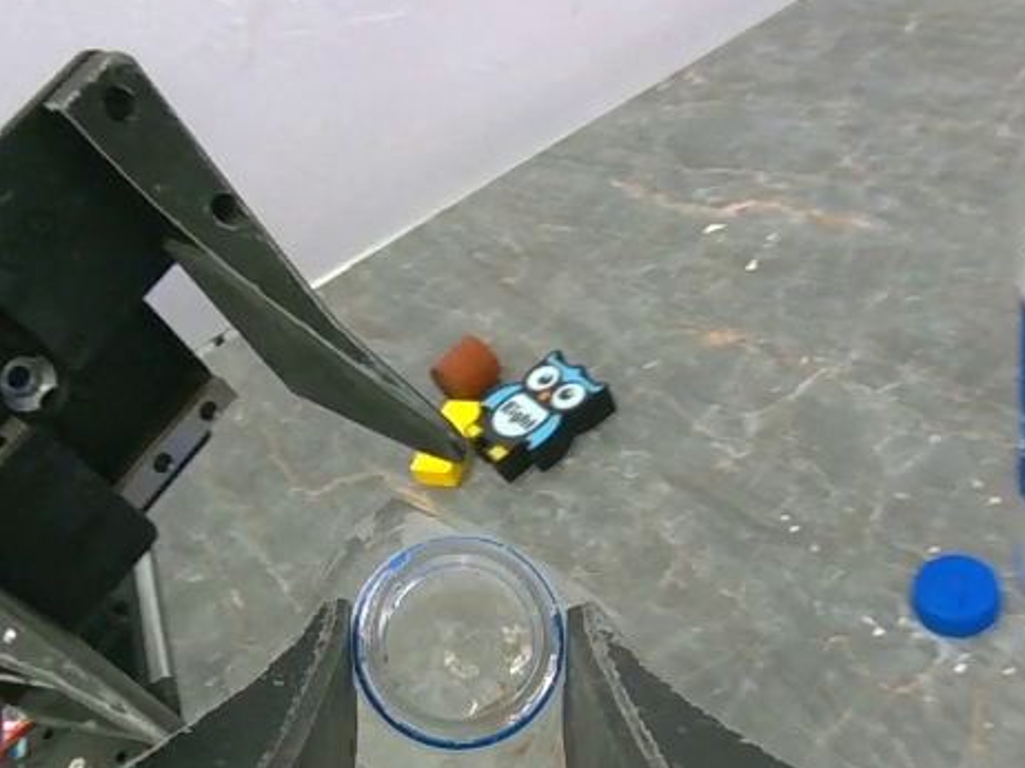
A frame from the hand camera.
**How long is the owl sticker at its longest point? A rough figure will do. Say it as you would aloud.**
Sixty-eight millimetres.

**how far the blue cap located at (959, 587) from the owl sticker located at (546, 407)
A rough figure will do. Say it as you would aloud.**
Two hundred thirteen millimetres.

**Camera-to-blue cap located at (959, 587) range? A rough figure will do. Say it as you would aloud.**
Three hundred fifty millimetres.

